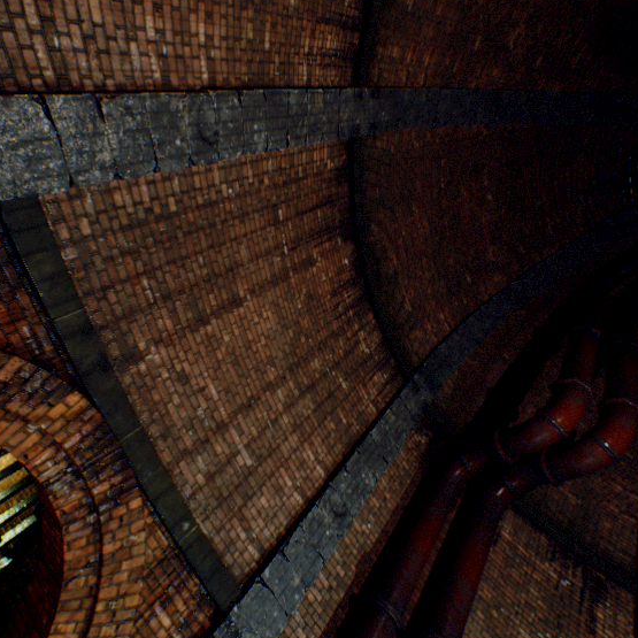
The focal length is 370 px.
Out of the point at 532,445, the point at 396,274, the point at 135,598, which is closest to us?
the point at 135,598

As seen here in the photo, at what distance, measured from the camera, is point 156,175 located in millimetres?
3719

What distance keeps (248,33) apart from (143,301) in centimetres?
310

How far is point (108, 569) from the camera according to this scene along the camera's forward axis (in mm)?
3638

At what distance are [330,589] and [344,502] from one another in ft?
3.64

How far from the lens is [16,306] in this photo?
3071mm

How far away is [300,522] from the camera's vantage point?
5.15m

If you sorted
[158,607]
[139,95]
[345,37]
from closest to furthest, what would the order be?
[139,95], [158,607], [345,37]

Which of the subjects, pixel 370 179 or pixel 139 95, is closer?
pixel 139 95

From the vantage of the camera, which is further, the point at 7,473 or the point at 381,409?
the point at 381,409

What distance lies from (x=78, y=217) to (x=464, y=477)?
6.90 metres

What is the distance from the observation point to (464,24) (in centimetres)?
680

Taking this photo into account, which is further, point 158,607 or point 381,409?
point 381,409

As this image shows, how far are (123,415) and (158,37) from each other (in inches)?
141

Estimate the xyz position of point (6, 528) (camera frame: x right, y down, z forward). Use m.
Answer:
(-5.28, 3.54, 6.26)

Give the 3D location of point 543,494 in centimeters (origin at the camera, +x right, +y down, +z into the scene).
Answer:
(477, 373, 786)

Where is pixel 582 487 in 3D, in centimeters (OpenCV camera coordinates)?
(578, 370, 812)

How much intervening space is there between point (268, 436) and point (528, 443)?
415cm

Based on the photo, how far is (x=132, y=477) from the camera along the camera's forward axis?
3837 mm

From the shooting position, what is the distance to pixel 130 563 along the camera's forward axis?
3.76m

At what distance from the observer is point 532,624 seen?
6107mm

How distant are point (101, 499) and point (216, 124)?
3.97 m

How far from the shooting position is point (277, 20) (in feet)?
13.5
